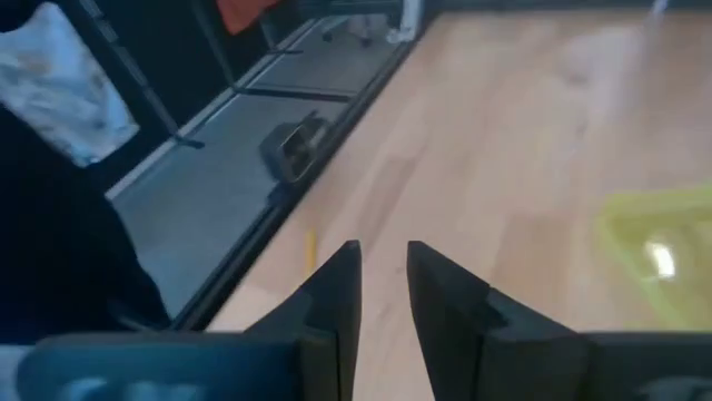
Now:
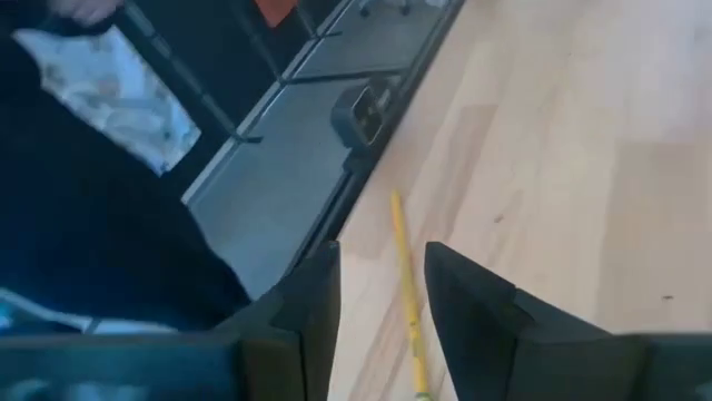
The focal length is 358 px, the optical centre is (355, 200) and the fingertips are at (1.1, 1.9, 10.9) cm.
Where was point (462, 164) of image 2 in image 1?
[377, 212]
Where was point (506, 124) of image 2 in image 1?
[422, 180]
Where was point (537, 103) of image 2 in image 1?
[451, 165]
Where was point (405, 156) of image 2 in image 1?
[328, 196]
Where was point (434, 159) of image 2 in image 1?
[353, 204]
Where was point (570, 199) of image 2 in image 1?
[462, 260]
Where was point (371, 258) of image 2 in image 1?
[277, 296]
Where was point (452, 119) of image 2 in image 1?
[376, 166]
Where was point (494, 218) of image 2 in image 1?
[396, 269]
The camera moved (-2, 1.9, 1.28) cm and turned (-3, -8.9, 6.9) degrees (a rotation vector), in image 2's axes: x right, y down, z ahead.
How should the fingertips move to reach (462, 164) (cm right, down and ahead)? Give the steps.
Match in image 1: (377, 212)
Lens distortion: small
Corrected for the turn = (377, 212) rotated by (3, 8.9, -6.9) degrees = (434, 187)
Shift in x = 434 - 462 = -28 px
Pixels from centre = 434 - 355 = 79 px
Depth = (focal length · move right - pixels from centre · move ahead) / shift = (358 · (-2) - 79 · 1.28) / (-28) = (-716 - 101.12) / (-28) = -817.12 / (-28) = 29.2 cm
Right of the camera = (x - centre x) · depth / focal length = (462 - 355) · 29.2 / 358 = 8.7 cm
Down from the camera = (y - centre y) · depth / focal length = (164 - 200) · 29.2 / 358 = -2.9 cm
From the fingertips = (right, down, depth) - fingertips = (8.7, -2.9, 29.2) - (1.1, 1.9, 10.9) = (7.6, -4.8, 18.3) cm
Would closing now pinch that exact spot? no
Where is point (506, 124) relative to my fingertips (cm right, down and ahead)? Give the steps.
Match in image 1: (422, 180)
Lens distortion: small
Corrected for the turn = (422, 180) rotated by (3, 8.9, -6.9) degrees = (478, 148)
Shift in x = 478 - 506 = -28 px
Pixels from centre = 478 - 355 = 123 px
Depth = (focal length · move right - pixels from centre · move ahead) / shift = (358 · (-2) - 123 · 1.28) / (-28) = (-716 - 157.44) / (-28) = -873.44 / (-28) = 31.2 cm
Right of the camera ≈ 13.3 cm
Down from the camera ≈ -6.7 cm
From the fingertips = (right, down, depth) - fingertips = (13.3, -6.7, 31.2) - (1.1, 1.9, 10.9) = (12.2, -8.6, 20.3) cm
Would closing now pinch that exact spot? no
